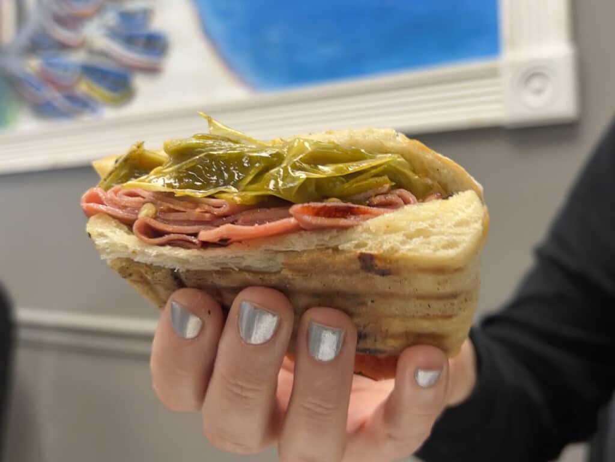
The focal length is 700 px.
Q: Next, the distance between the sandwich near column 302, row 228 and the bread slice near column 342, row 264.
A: 0.6 inches
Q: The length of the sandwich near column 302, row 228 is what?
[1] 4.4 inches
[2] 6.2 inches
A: [1] 4.4 inches
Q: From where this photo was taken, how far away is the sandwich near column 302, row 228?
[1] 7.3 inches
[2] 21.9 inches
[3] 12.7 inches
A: [1] 7.3 inches
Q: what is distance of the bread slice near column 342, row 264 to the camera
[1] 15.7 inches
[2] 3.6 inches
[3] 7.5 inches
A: [3] 7.5 inches
